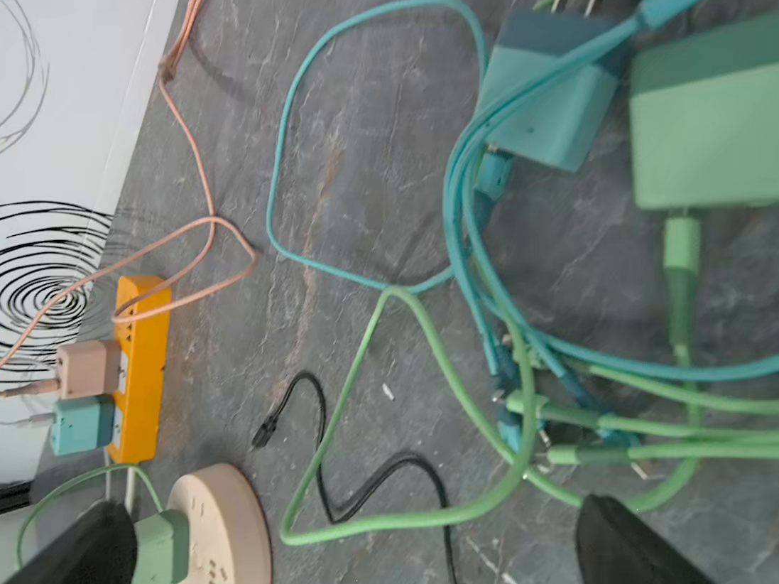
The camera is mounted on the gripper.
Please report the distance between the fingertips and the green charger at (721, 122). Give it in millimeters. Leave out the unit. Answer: 134
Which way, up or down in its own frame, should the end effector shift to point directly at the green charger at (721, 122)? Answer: up
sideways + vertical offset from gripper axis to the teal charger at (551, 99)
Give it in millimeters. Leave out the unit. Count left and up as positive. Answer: -70, 57
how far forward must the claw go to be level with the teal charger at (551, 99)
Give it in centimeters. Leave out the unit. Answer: 10.4
